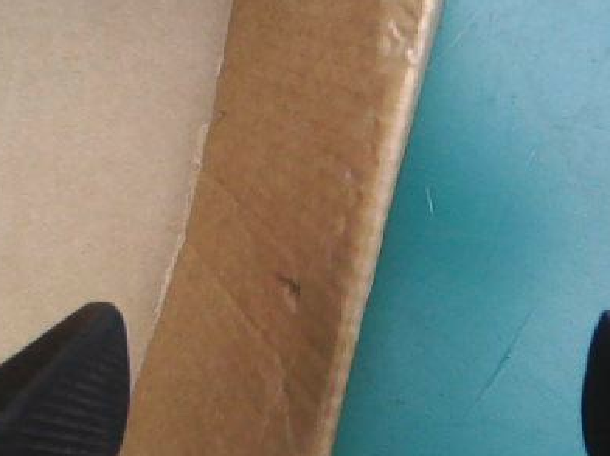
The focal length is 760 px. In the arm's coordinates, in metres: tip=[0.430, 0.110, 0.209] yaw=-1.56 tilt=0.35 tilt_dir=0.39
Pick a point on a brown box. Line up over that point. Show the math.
Brown box: at (42, 103)
Going straight down, the gripper lands at: (365, 341)
Offset right in the image ≈ -0.119 m
Offset up in the image ≈ 0.043 m
Image right, in the arm's axes = (cos(yaw), sin(yaw)) = (cos(-1.56), sin(-1.56)) = (0.011, -1.000)
Image up, in the arm's axes = (-sin(yaw), cos(yaw)) = (1.000, 0.011)
Move = offset right · image right + offset up · image up = -0.119 · (0.011, -1.000) + 0.043 · (1.000, 0.011) = (0.042, 0.119) m
New position = tip + move = (0.430, 0.110) + (0.042, 0.119) = (0.472, 0.229) m
Distance to move = √(0.042² + 0.119²) = 0.126 m
Lined up already (within 0.02 m)? 0.126 ≥ 0.02, so no
